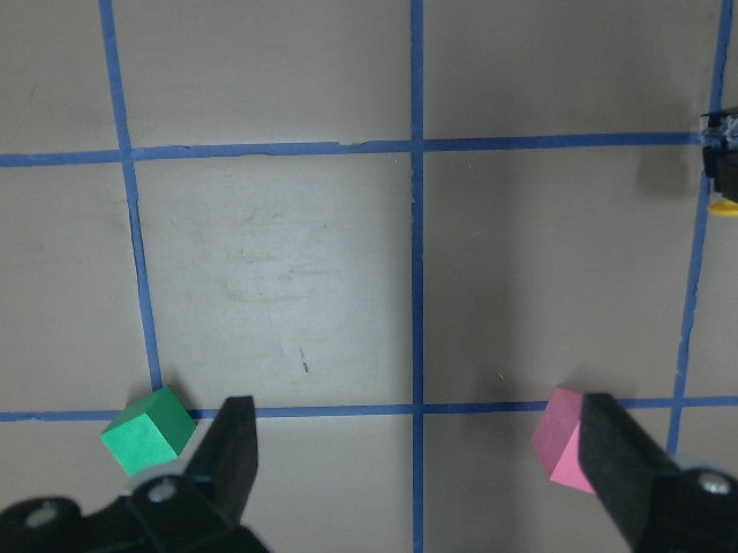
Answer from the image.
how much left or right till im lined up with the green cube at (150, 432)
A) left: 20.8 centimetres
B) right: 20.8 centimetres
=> A
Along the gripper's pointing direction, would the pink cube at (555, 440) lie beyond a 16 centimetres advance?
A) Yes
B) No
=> A
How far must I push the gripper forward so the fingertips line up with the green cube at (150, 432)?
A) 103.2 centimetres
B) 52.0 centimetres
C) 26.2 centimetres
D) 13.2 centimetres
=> C
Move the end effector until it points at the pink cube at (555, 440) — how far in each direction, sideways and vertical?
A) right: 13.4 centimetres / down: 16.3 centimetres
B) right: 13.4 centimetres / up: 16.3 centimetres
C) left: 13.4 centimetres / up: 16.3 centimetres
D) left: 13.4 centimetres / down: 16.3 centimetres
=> A
